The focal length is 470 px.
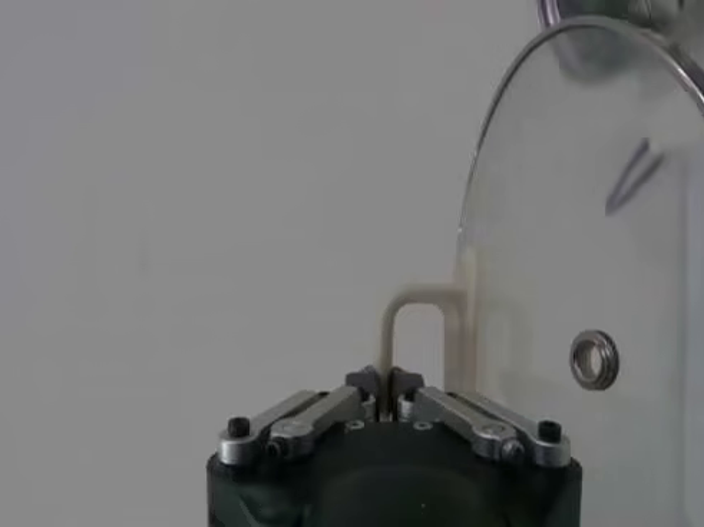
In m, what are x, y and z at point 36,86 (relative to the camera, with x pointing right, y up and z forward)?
(-0.376, 0.210, 0.559)

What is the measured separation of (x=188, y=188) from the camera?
1.797 feet

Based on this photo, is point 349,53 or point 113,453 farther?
point 113,453

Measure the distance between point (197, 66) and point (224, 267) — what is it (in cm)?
23.1

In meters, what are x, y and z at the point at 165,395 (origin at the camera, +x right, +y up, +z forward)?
(-0.224, -0.159, 0.565)

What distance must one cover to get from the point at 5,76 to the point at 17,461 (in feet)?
1.558

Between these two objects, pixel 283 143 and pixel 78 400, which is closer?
pixel 283 143

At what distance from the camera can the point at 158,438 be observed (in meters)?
0.570

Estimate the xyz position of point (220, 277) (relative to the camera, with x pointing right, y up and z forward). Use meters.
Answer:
(-0.154, -0.016, 0.551)

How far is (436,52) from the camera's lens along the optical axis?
51.9 centimetres

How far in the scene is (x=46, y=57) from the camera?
55.5 cm

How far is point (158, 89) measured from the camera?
54.4 cm

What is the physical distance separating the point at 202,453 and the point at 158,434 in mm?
60

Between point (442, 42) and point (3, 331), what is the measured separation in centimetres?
62.9

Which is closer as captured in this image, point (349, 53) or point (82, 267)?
point (349, 53)

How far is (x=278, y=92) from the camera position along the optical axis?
533 mm

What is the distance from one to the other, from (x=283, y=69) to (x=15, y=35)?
0.328m

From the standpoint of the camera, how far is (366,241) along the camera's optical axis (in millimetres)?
532

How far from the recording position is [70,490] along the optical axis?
1.925 feet

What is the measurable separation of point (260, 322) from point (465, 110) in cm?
33.3

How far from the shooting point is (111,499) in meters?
0.582
